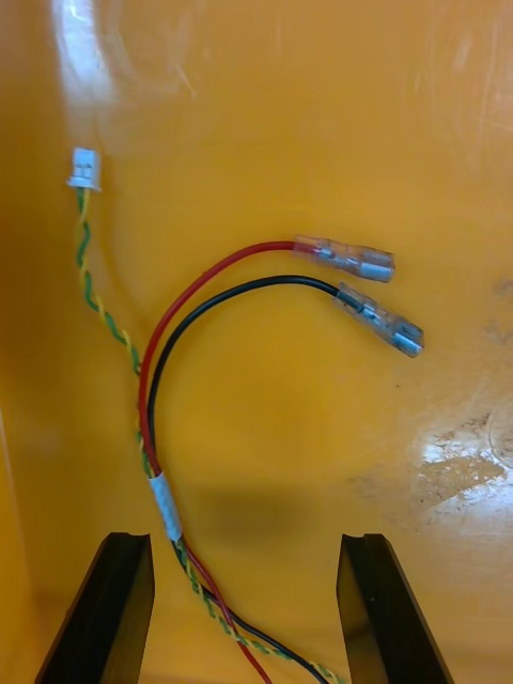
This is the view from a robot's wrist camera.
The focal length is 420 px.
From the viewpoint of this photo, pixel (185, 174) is 89 millimeters away.
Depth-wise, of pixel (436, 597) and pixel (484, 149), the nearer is pixel (484, 149).
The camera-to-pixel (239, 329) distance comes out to 102 millimeters.
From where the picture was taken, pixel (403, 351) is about 96 millimeters away.
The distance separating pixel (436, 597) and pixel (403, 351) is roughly 91 millimeters.
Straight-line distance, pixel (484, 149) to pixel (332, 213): 32 millimeters.
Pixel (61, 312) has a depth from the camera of 104 millimeters.
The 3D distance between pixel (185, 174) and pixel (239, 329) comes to 37 millimeters.
